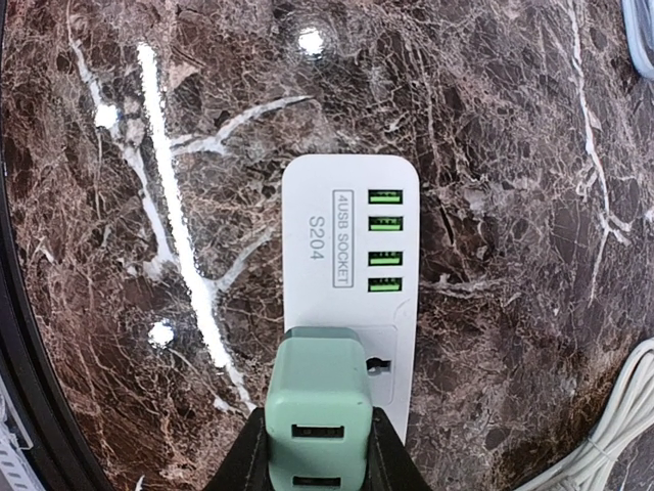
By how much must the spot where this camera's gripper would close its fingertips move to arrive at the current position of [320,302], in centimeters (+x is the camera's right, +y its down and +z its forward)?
(0.1, -3.2, 2.9)

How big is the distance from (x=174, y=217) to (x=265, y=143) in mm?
53

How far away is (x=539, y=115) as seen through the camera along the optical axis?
0.15m

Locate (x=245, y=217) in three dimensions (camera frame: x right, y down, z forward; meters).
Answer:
(-0.031, -0.013, 0.150)

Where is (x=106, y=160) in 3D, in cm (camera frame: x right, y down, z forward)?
(-10.3, -4.2, 14.7)

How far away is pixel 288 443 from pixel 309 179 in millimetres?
83

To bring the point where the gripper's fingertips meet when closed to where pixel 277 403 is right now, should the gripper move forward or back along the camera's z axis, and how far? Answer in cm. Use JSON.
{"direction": "back", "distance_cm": 1.8}

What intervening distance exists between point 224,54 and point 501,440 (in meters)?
0.25

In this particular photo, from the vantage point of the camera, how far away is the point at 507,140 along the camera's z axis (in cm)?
14.7

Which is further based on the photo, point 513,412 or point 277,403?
point 513,412

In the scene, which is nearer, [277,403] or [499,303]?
[277,403]

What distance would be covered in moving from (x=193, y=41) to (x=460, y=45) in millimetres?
130

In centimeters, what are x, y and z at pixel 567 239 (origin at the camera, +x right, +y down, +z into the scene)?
(13.1, -0.3, 15.2)

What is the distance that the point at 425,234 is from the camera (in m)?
0.15

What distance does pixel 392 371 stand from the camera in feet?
0.41

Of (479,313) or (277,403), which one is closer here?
(277,403)

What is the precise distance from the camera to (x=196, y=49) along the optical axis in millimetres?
142

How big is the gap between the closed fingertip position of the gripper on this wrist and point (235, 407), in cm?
8.2

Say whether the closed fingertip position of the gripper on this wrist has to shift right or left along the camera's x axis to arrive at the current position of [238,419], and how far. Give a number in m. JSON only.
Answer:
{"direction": "left", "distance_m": 0.040}

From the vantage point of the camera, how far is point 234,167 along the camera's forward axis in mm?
148

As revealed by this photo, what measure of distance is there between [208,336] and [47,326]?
4.03 inches

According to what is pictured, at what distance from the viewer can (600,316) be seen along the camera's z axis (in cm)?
15.6

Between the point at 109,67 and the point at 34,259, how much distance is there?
112 mm

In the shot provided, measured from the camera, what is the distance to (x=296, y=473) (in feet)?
0.26

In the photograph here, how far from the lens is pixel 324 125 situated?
0.15 metres
